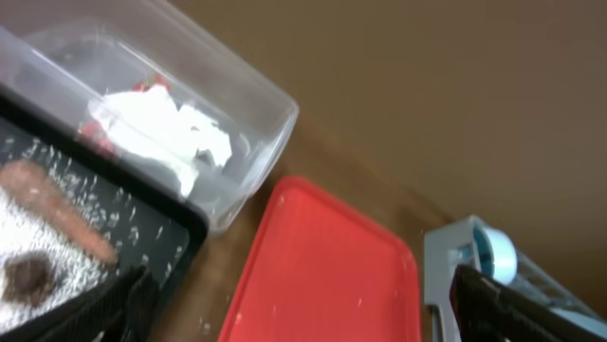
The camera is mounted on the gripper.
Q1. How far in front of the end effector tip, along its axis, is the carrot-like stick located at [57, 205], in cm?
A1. approximately 16.4 centimetres

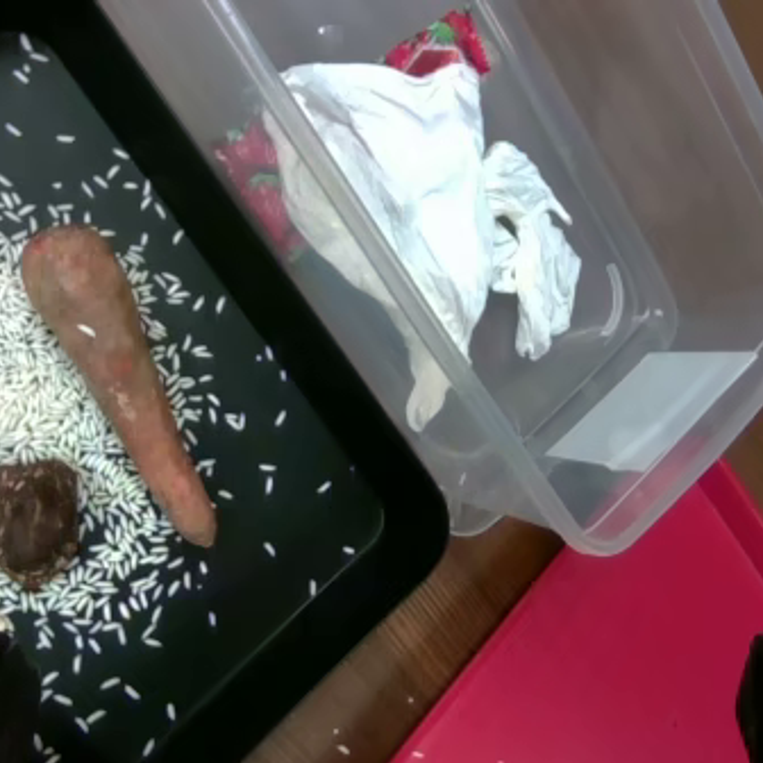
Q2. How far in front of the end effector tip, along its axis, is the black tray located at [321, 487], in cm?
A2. approximately 19.9 centimetres

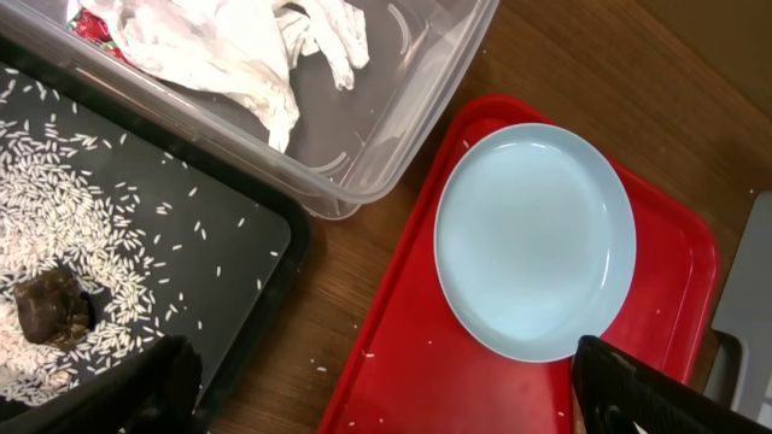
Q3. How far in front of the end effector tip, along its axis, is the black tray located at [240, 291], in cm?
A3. approximately 13.9 centimetres

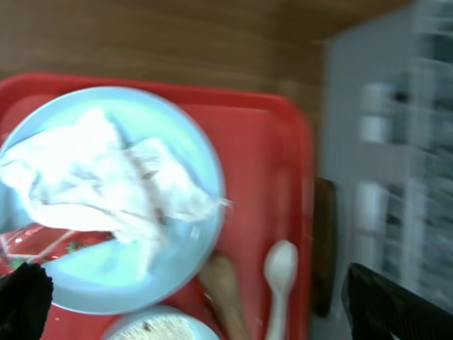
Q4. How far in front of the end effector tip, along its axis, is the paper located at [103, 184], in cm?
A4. approximately 16.0 centimetres

